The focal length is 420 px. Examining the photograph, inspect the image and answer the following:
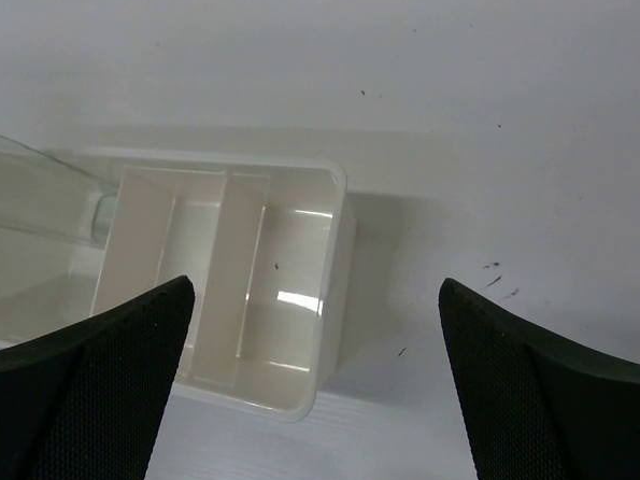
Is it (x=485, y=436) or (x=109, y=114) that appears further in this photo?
(x=109, y=114)

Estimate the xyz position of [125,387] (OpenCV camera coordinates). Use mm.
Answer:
(-47, 36, 103)

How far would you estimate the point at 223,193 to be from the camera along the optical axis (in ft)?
0.919

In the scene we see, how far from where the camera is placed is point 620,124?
277mm

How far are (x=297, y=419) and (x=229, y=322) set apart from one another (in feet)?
0.372

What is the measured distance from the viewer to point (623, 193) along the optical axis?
0.270 m

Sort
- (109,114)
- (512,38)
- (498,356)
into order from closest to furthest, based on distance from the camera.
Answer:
(498,356) < (512,38) < (109,114)

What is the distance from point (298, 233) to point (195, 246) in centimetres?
9.2

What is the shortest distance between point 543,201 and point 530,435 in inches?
9.51

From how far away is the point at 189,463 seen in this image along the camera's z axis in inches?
12.96

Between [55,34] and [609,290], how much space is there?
578mm

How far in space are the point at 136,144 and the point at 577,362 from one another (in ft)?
1.341

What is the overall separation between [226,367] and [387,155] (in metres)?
0.198

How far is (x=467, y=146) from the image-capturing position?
30.6 centimetres

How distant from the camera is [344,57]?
13.77 inches

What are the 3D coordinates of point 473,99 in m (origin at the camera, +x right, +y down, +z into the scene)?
(0.115, -0.105, 0.310)

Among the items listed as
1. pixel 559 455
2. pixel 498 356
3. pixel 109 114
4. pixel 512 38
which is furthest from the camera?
pixel 109 114

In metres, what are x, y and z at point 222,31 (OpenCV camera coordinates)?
(-0.092, -0.196, 0.394)

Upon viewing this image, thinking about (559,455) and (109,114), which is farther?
(109,114)

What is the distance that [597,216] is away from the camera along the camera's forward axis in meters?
0.272

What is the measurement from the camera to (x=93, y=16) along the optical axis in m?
0.451

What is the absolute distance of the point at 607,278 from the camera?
26.4 centimetres

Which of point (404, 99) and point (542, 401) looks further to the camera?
point (404, 99)
